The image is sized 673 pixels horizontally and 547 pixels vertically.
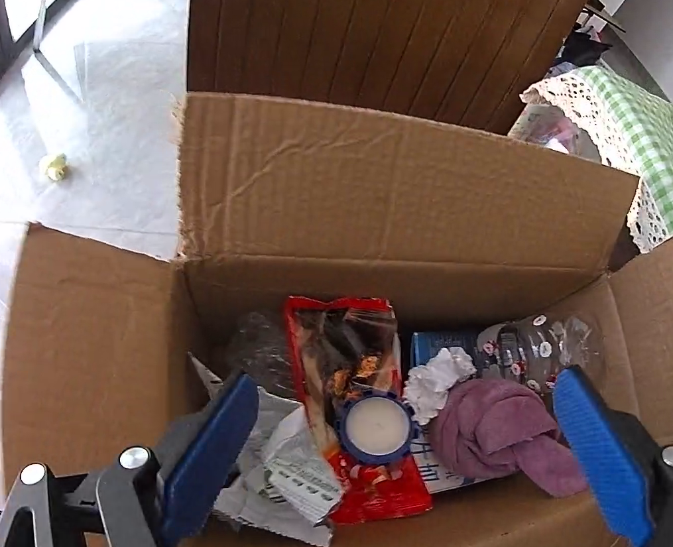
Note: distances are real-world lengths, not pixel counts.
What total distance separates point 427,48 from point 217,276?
305 millimetres

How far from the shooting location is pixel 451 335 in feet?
1.057

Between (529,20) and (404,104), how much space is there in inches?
6.48

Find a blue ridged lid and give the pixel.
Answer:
(376,427)

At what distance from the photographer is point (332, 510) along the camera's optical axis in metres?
0.183

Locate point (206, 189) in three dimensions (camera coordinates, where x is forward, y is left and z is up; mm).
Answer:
(189, 64, 40)

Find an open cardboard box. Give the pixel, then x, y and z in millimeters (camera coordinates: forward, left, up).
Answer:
[409, 215], at (215, -39, 31)

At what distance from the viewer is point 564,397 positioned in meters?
0.096

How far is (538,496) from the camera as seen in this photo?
9.02 inches

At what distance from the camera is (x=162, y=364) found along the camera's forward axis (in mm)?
176

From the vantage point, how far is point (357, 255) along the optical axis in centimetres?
22.0

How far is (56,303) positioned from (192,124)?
0.333 feet

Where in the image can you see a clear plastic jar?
[535,341]

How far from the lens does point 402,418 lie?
254 millimetres

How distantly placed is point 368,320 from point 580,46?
150.1 centimetres

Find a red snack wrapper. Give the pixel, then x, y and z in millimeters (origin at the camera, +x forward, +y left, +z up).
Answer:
(355, 347), at (269, -12, -49)

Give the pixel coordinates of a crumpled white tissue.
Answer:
(439,380)

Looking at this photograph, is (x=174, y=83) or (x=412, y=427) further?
(x=174, y=83)

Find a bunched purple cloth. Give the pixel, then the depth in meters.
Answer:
[495, 427], 0.243 meters

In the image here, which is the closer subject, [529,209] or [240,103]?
[240,103]

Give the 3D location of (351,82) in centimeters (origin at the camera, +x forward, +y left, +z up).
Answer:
(38.8, -1.0, 19.5)

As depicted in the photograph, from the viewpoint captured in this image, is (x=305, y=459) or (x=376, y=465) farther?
(x=376, y=465)

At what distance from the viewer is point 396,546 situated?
18.9cm
